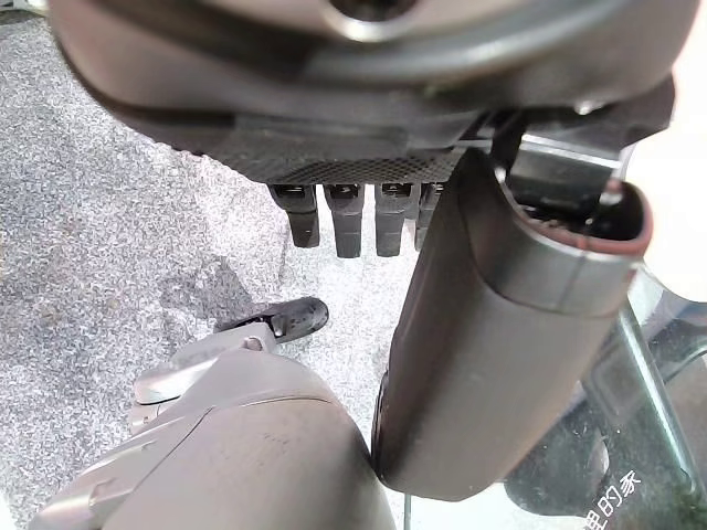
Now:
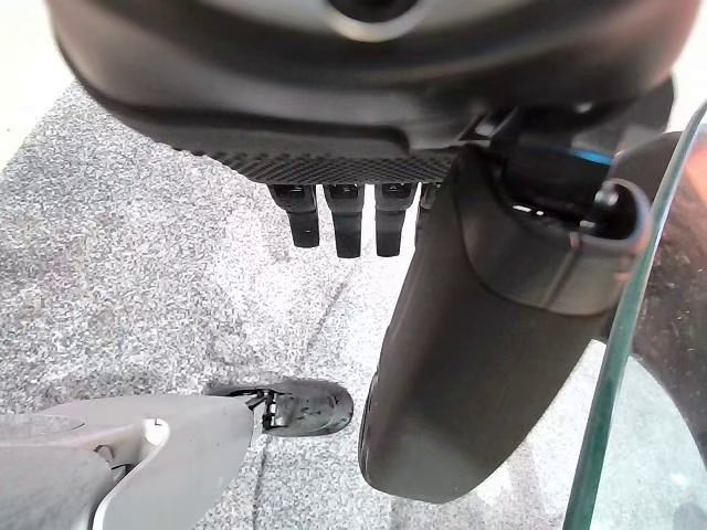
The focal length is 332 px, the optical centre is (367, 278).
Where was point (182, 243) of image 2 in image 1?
[144, 226]
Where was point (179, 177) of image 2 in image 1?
[111, 167]
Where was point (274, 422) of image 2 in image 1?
[275, 335]
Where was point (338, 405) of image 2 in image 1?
[316, 311]
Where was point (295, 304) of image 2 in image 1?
[258, 248]
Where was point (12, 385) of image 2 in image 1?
[69, 373]
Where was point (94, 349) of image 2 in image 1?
[117, 329]
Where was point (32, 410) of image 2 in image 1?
[94, 384]
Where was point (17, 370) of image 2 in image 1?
[66, 362]
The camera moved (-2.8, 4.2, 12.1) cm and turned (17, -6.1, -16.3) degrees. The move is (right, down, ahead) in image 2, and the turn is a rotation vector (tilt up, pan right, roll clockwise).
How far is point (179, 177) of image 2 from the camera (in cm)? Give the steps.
Same point in image 1: (111, 167)
Lens distortion: small
Corrected for the turn = (111, 167) rotated by (-17, 6.1, 16.3) degrees = (201, 219)
Parallax in y = 219 − 177 = 42 px
Pixels from centre = 219 − 278 = -59 px
Depth = (focal length × move down − pixels from centre × move ahead) / parallax = (332 × 4.2 − (-59) × 12.1) / 42 = (1394.4 − (-713.9)) / 42 = 2108.3 / 42 = 50.2 cm
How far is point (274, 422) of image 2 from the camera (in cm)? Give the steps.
Same point in image 1: (275, 335)
Lens distortion: small
Corrected for the turn = (275, 335) rotated by (-17, 6.1, 16.3) degrees = (278, 414)
Parallax in y = 414 − 422 = -8 px, too small to triangulate
Estimated depth ≈ 39.4 cm
